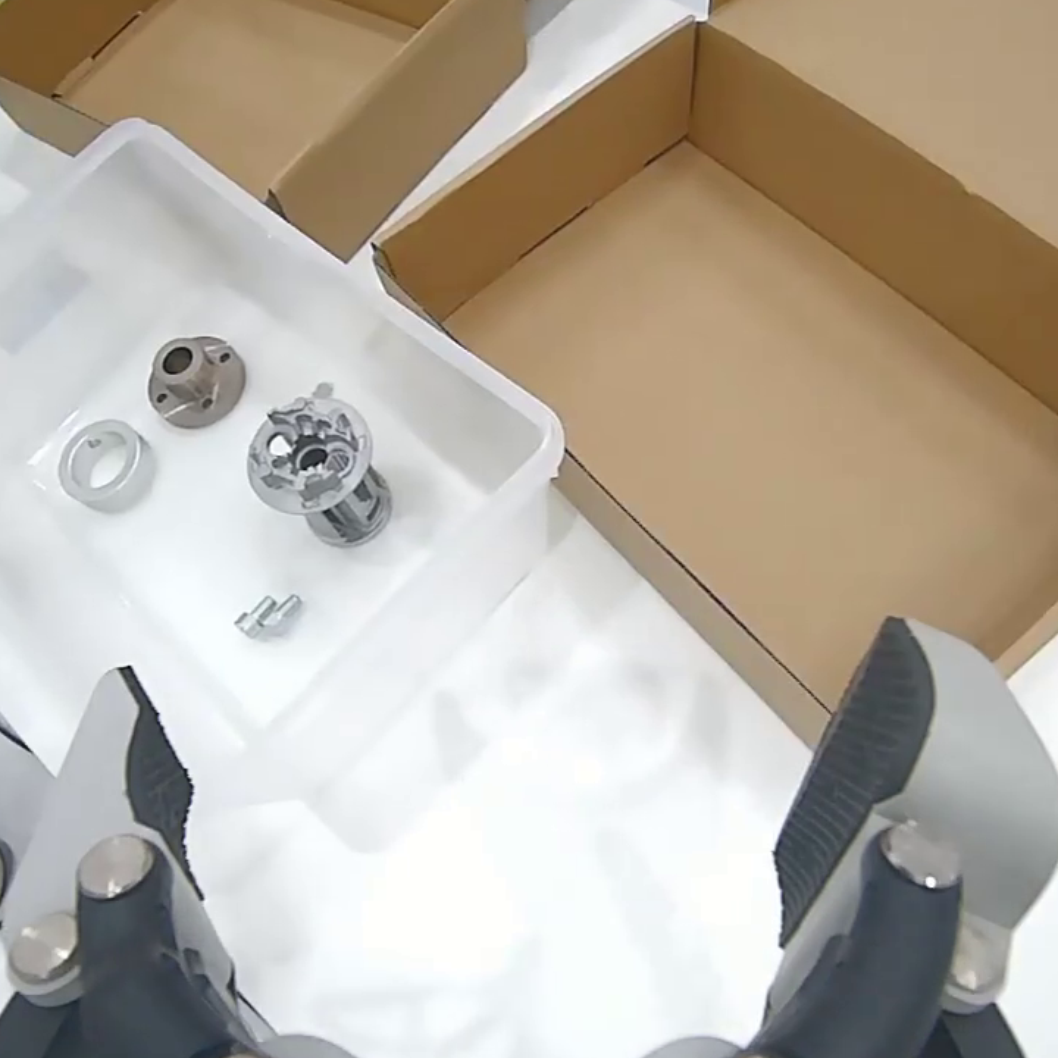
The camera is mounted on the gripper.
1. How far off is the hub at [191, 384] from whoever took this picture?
38.3 cm.
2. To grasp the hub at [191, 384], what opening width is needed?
5.1 cm.
